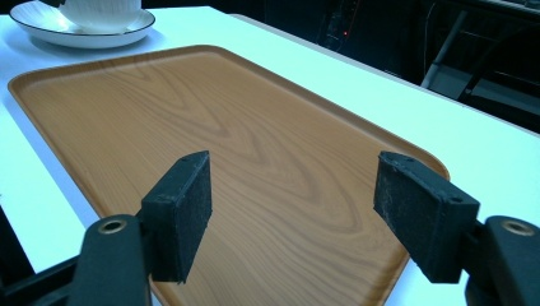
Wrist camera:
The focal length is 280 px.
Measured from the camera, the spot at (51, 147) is 21.4 cm away.
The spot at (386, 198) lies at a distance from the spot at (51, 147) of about 24.1 cm.
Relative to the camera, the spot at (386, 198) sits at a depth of 10.0 cm.
